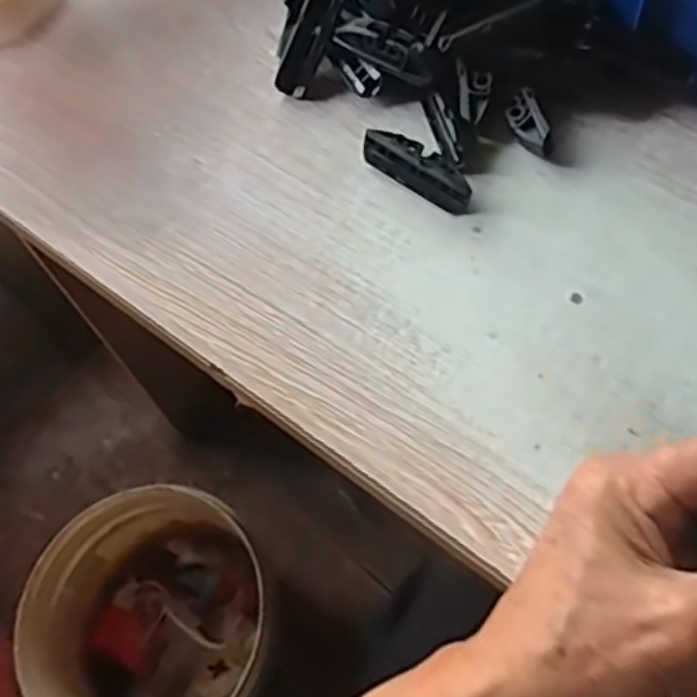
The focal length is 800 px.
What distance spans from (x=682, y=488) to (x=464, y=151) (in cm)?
23.0

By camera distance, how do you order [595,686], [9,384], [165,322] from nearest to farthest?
[595,686] < [165,322] < [9,384]

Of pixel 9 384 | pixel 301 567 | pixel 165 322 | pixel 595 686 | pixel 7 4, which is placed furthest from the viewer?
pixel 9 384

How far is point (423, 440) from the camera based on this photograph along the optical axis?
397mm

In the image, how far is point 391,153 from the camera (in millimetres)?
449

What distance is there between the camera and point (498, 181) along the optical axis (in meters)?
0.45

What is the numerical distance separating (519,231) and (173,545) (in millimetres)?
780

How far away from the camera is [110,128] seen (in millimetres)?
487

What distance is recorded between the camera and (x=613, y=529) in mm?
302

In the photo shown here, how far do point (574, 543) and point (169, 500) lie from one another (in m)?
0.72

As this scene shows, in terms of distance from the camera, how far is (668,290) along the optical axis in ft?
1.37

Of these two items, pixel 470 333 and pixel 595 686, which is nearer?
pixel 595 686

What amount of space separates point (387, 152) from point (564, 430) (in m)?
0.18

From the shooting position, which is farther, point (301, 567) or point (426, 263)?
point (301, 567)

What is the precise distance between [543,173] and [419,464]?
0.608 ft

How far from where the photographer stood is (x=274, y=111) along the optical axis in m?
0.48

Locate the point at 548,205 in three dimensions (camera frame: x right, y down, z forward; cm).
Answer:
(11.4, -8.2, 44.3)

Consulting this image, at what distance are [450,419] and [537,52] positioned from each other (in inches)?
8.55

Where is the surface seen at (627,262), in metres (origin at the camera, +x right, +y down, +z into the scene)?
(0.150, -0.048, 0.426)

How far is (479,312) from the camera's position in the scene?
1.385ft

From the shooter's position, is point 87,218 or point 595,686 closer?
point 595,686

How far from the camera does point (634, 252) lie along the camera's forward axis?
1.404ft

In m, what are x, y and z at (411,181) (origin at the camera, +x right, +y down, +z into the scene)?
(0.036, -0.097, 0.449)
